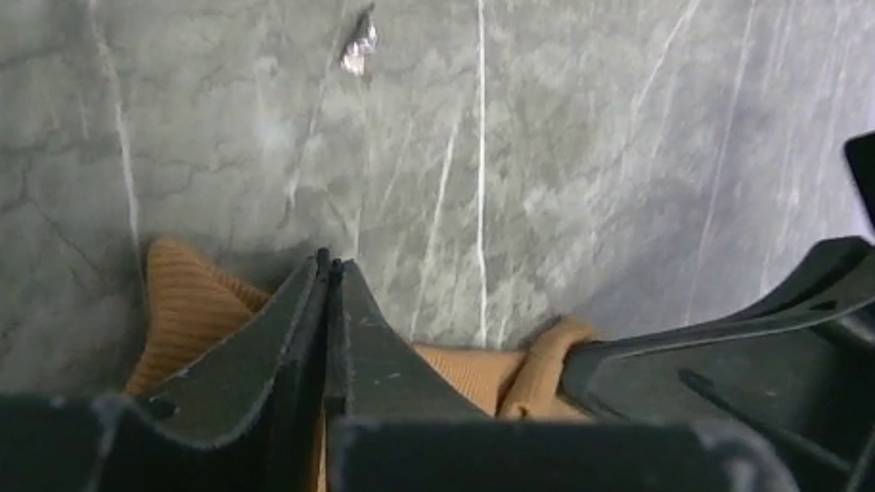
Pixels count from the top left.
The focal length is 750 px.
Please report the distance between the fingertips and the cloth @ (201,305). 3.3 cm.
